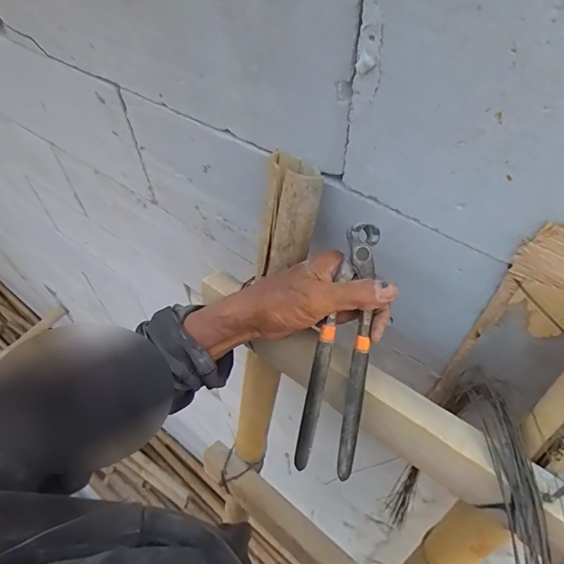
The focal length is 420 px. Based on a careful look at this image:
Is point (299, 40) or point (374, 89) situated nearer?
point (374, 89)

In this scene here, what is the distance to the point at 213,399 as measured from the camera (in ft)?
4.108

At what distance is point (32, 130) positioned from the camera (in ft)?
2.712

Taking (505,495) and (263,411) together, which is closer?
(505,495)

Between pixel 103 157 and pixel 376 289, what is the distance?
22.35 inches

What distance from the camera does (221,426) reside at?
128.0 centimetres

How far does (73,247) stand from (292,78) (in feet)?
3.298

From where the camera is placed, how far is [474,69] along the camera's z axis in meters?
0.262

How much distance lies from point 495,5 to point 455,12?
0.022 meters

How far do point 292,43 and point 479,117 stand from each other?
169mm

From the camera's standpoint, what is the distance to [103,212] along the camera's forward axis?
0.884 m

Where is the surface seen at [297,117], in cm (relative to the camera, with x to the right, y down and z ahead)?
(1.5, -15.3, 39.2)

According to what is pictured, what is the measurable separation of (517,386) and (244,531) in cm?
46.5

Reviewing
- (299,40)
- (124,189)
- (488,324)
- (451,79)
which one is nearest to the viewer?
(451,79)

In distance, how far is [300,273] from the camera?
1.198ft

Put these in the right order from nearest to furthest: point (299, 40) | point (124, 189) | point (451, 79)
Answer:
point (451, 79) < point (299, 40) < point (124, 189)

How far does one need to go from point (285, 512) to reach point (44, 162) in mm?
825

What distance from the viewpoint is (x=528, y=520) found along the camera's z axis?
0.305 meters

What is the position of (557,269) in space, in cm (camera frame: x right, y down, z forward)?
(20.1, -0.9, 30.7)

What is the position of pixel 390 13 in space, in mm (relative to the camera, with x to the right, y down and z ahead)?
(70, -175, 274)

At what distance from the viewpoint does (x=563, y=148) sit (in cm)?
26.0

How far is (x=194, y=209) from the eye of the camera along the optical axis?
2.004 feet

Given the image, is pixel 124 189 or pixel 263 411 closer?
pixel 263 411
